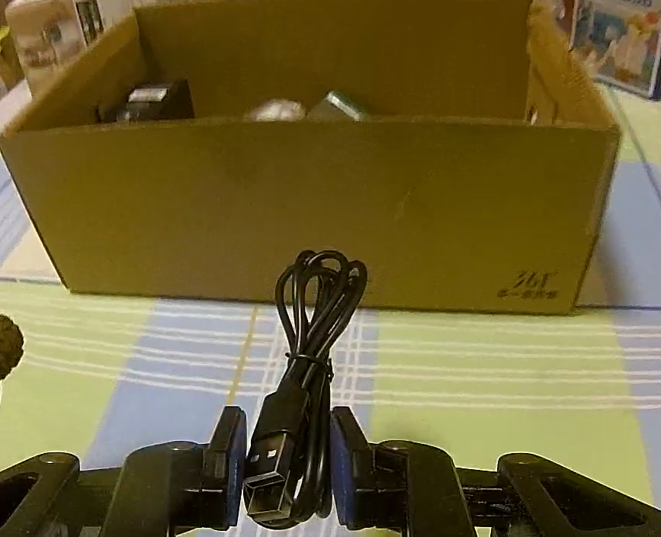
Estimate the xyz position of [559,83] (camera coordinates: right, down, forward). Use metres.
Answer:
(0.149, -0.119, 0.334)

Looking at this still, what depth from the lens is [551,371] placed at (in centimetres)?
30.3

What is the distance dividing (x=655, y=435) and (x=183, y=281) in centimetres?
29.2

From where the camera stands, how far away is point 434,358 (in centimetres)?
31.6

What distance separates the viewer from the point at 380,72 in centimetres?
45.3

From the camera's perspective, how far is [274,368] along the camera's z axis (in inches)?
12.48

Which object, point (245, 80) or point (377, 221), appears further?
point (245, 80)

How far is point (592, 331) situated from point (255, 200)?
0.703ft

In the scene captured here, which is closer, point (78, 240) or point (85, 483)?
point (85, 483)

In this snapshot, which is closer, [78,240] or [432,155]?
[432,155]

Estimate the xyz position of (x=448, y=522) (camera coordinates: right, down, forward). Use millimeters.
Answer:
(16, 33, 69)

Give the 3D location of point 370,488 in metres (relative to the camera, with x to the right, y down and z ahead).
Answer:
(0.007, 0.035, 0.086)

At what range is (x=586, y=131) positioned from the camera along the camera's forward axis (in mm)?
243

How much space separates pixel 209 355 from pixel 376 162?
0.490 feet

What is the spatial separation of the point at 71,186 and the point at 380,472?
27.5cm

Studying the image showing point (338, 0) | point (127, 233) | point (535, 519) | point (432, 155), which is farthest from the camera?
point (338, 0)

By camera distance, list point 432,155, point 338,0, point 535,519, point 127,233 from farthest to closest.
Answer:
1. point 338,0
2. point 127,233
3. point 432,155
4. point 535,519

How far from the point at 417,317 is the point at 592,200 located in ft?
0.41

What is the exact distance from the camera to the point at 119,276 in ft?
1.16

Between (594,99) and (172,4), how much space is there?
337 mm

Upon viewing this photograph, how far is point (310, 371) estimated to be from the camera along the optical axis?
0.425ft

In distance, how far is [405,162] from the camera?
26.7 cm

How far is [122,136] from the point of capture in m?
0.27
